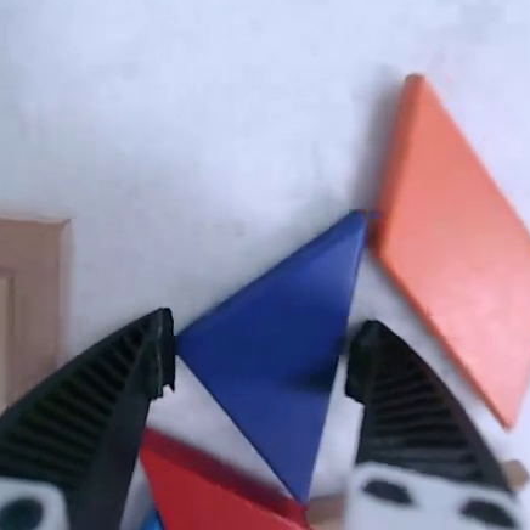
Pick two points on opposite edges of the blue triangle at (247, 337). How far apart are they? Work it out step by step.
True size ~ 3.1 cm
Edges: (191, 324), (337, 358)
Size in pixels = sqrt((337 - 191)**2 + (358 - 324)**2) = 150 px
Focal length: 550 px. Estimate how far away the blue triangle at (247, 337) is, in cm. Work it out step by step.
Depth = focal length * true size / size in pixels = 550 * 3.1 / 150 = 11.4 cm
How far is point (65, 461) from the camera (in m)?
0.084
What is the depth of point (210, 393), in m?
0.119
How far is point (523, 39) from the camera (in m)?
0.097
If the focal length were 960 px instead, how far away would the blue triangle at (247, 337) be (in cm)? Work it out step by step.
Depth = focal length * true size / size in pixels = 960 * 3.1 / 150 = 19.8 cm
